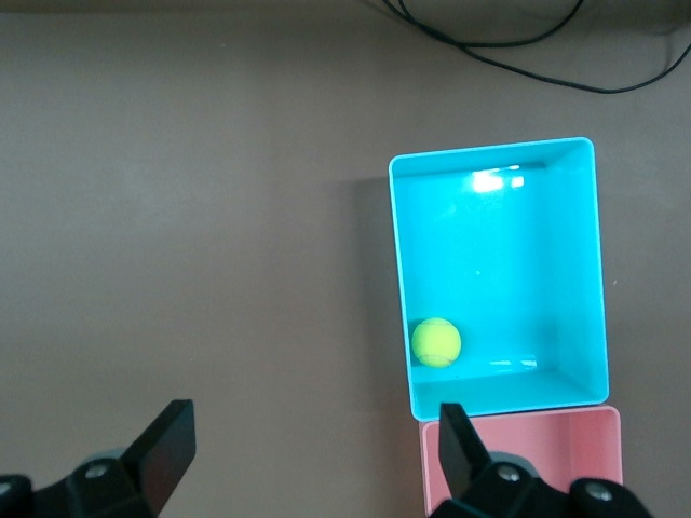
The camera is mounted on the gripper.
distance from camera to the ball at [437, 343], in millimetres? Depth: 539 millimetres.
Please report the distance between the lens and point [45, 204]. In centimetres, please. Looks like 58.9 centimetres.
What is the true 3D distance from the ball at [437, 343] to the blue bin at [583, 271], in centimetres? Around 20.3 centimetres, point to point.
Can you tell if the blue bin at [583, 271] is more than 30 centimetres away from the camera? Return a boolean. True
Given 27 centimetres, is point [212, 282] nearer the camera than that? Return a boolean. False
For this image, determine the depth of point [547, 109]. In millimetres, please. Somewhere near 579 millimetres.
